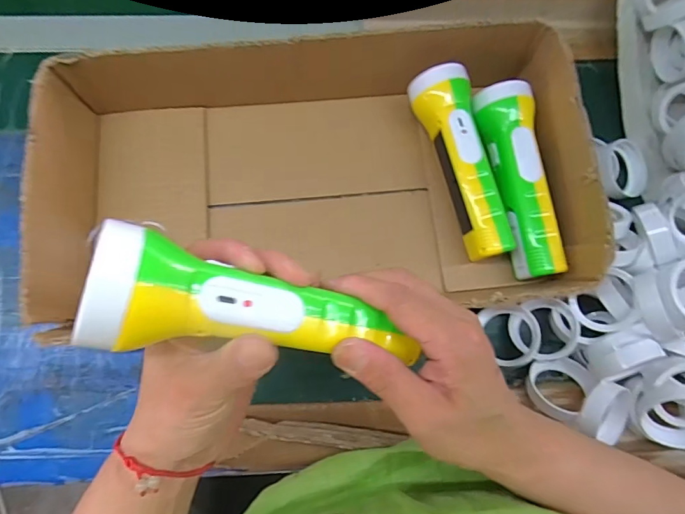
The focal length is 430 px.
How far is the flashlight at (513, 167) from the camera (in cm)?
37.9
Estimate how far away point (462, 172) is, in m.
0.35
